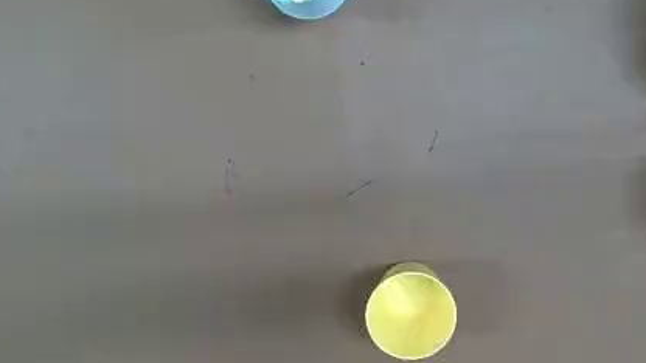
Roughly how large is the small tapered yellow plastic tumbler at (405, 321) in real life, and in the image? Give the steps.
Physical size ≈ 7.8 cm
Edge pixels: (383, 352), (437, 278)
Size in pixels = √((437 - 383)² + (352 - 278)²) = 92 px
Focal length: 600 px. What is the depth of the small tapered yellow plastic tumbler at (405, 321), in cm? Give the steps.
Depth = focal length × physical size / size in pixels = 600 × 7.8 / 92 = 50.9 cm
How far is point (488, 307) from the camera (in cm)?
58.7
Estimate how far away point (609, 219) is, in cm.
57.7
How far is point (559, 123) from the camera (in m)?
0.57
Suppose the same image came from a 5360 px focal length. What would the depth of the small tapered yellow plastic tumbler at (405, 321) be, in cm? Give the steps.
Depth = focal length × physical size / size in pixels = 5360 × 7.8 / 92 = 454.4 cm
